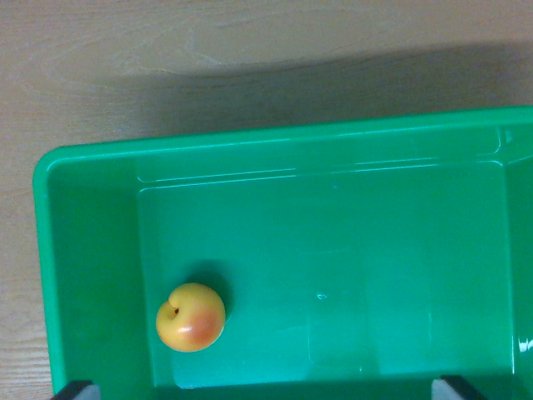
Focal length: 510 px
A grasp on the small yellow-orange fruit requires a jaw opening of about 6 centimetres.
The distance from the green plastic bin at (249, 142) to the light wooden table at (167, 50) is 18 centimetres.
From the lens, the small yellow-orange fruit is about 44 centimetres away.
